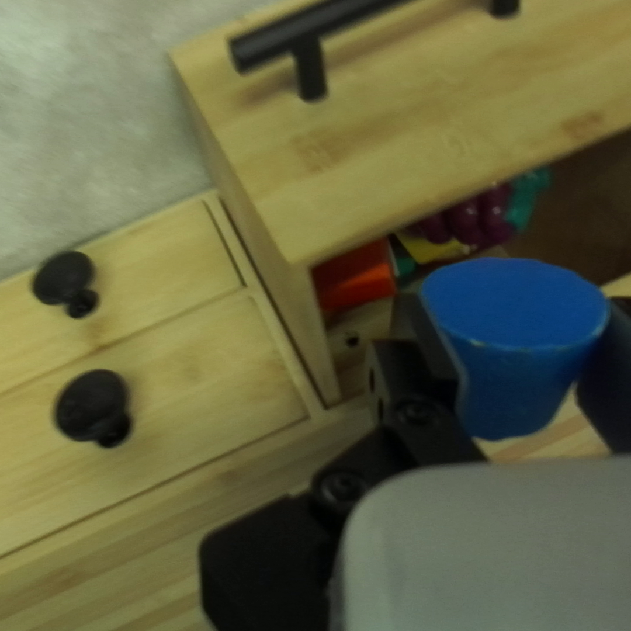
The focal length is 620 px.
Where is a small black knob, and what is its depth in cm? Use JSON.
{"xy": [61, 283], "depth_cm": 28.6}
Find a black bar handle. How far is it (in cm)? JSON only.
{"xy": [291, 35], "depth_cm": 20.2}
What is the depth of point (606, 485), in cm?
7.8
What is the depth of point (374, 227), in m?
0.181
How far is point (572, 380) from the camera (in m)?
0.152
